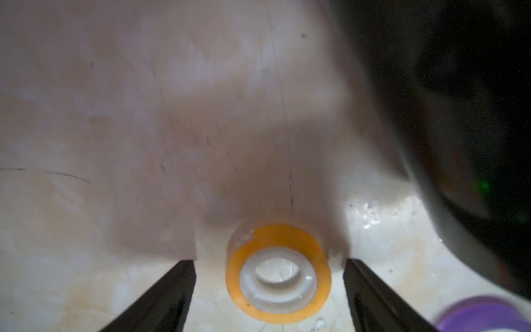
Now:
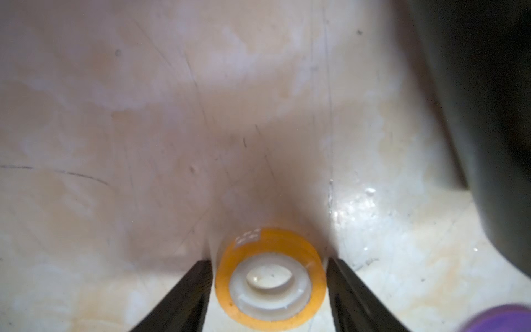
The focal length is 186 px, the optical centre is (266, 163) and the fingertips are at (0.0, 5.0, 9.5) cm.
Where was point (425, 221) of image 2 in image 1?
[387, 212]
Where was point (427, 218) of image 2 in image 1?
[388, 209]
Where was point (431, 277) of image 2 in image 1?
[398, 268]
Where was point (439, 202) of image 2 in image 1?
[397, 193]
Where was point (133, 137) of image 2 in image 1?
[110, 139]
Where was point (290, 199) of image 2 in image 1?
[255, 193]
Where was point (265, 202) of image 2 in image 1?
[231, 196]
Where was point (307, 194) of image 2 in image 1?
[271, 187]
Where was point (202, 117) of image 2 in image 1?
[168, 119]
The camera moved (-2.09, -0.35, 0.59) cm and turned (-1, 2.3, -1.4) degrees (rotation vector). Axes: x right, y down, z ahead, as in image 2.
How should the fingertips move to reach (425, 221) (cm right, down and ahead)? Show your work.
Same point in image 1: (387, 212)
Lens distortion: small
Corrected for the turn = (387, 212) rotated by (1, -2.3, 1.4) degrees = (375, 210)
Parallax in x = 375 − 425 = -50 px
Pixels from centre = 375 − 266 = 109 px
Depth = (focal length × move right − pixels from centre × move ahead) / parallax = (186 × (-2.09) − 109 × 0.59) / (-50) = (-388.74 − 64.31) / (-50) = -453.05 / (-50) = 9.1 cm
Right of the camera ≈ 7.8 cm
Down from the camera ≈ 2.6 cm
From the fingertips = (right, down, depth) − fingertips = (7.8, 2.6, 9.1) − (0.0, 5.0, 9.5) = (7.8, -2.4, -0.4) cm
Between the fingers? no
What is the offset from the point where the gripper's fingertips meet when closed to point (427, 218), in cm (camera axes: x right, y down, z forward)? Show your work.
Same point in image 1: (388, 209)
Lens distortion: small
Corrected for the turn = (388, 209) rotated by (1, -2.3, 1.4) degrees = (376, 207)
Parallax in x = 376 − 427 = -51 px
Pixels from centre = 376 − 266 = 110 px
Depth = (focal length × move right − pixels from centre × move ahead) / parallax = (186 × (-2.09) − 110 × 0.59) / (-51) = (-388.74 − 64.9) / (-51) = -453.64 / (-51) = 8.9 cm
Right of the camera = (x − centre x) × depth / focal length = (427 − 266) × 8.9 / 186 = 7.7 cm
Down from the camera = (y − centre y) × depth / focal length = (218 − 163) × 8.9 / 186 = 2.6 cm
From the fingertips = (right, down, depth) − fingertips = (7.7, 2.6, 8.9) − (0.0, 5.0, 9.5) = (7.7, -2.4, -0.6) cm
Between the fingers? no
